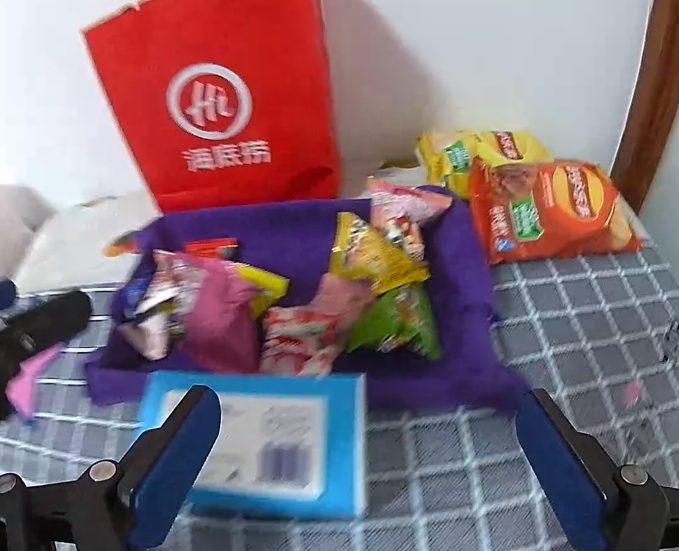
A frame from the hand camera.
which is nearer, point (209, 253) or point (579, 398)

point (579, 398)

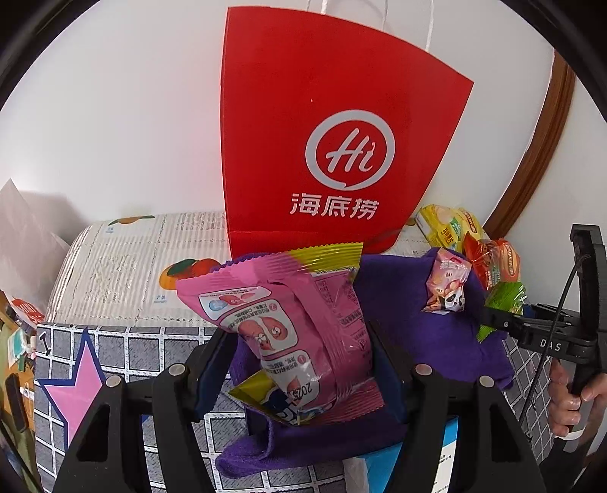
which is nearer, point (428, 440) or point (347, 318)

point (428, 440)

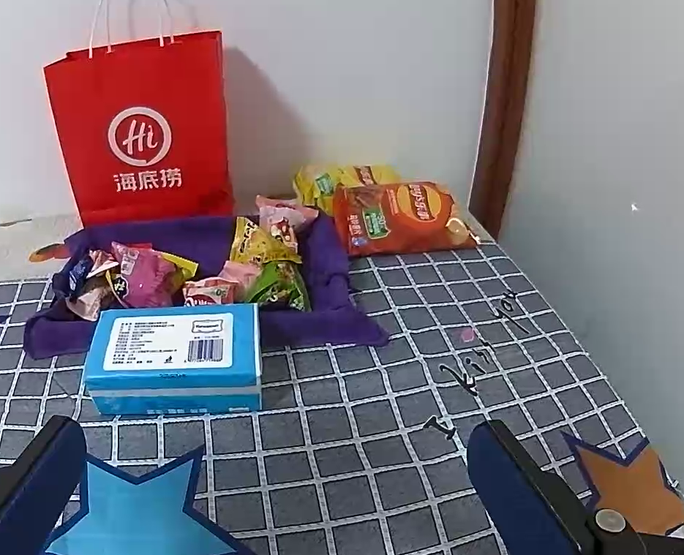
which is nearer, point (407, 235) or point (27, 529)

point (27, 529)

